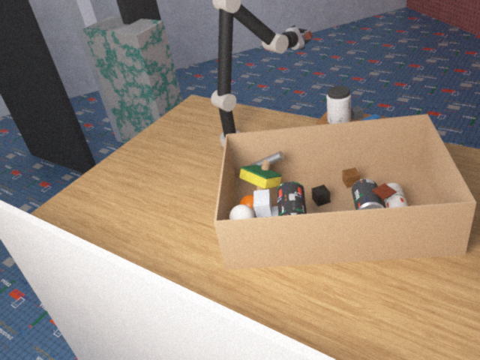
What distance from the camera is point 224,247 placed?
1.156 m

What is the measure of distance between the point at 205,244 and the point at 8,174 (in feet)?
8.483

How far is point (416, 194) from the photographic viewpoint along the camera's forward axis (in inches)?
52.16

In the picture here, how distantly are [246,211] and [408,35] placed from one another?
369.9 centimetres

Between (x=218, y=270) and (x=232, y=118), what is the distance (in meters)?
0.614

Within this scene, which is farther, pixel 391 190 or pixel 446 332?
pixel 391 190

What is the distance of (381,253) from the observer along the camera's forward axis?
1141 millimetres

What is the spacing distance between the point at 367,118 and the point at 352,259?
1.718 ft

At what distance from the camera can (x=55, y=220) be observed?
4.857 ft

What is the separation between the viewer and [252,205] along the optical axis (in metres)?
1.310

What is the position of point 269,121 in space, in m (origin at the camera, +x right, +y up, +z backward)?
(0.115, 0.228, -1.782)

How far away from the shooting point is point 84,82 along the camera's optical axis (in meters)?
4.205

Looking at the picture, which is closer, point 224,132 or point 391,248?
point 391,248

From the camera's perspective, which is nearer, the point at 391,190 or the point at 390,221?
the point at 390,221

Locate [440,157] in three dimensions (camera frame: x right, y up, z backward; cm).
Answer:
(54.2, 6.2, -124.1)

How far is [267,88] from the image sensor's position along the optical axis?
381.5 cm

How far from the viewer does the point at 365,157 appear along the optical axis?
56.84 inches

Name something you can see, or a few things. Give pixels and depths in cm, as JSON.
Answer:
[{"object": "can", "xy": [366, 195], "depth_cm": 124.4}, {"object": "block", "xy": [321, 195], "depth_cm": 132.4}]
